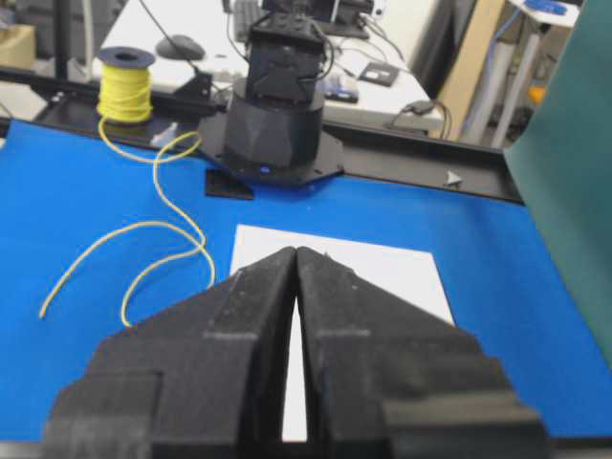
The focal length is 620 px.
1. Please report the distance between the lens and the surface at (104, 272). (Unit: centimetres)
Somewhere near 57.7 centimetres.
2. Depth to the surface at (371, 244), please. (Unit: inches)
The depth is 27.5 inches.
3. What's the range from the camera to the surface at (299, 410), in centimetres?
46.7 centimetres or so.
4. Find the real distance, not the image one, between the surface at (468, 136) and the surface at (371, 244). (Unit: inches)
68.7 inches or so.
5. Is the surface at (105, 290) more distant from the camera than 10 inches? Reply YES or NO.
YES
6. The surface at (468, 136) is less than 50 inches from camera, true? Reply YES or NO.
NO
